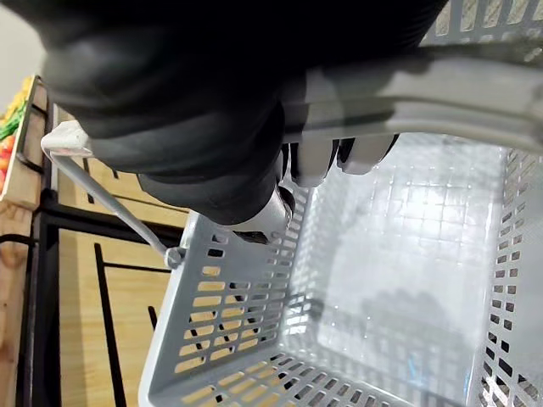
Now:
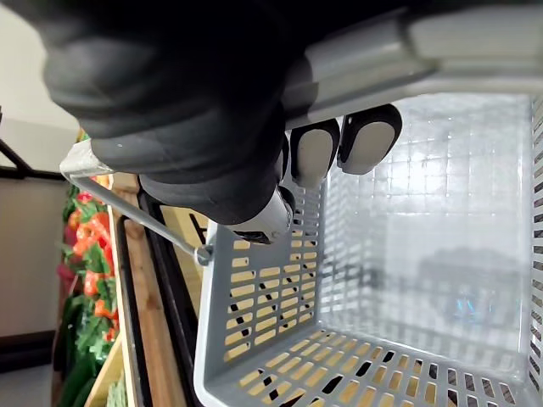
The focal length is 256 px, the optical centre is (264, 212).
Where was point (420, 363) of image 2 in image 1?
out of view
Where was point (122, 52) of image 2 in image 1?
on the gripper
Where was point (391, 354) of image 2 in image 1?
out of view
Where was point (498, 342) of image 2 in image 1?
out of view
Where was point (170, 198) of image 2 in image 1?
on the gripper
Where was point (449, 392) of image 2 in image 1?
out of view
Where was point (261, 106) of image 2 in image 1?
on the gripper
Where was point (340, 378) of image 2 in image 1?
out of view
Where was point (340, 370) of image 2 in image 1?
out of view
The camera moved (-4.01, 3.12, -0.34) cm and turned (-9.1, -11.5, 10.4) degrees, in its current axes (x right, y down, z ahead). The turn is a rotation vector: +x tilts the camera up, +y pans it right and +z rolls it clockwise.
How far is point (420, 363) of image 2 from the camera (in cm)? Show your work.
Same point in image 1: out of view, so can't triangulate
Estimated depth ≈ 26.4 cm
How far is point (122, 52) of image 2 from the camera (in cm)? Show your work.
Same point in image 1: it moves with the camera, so can't triangulate
Estimated depth ≈ 4.1 cm
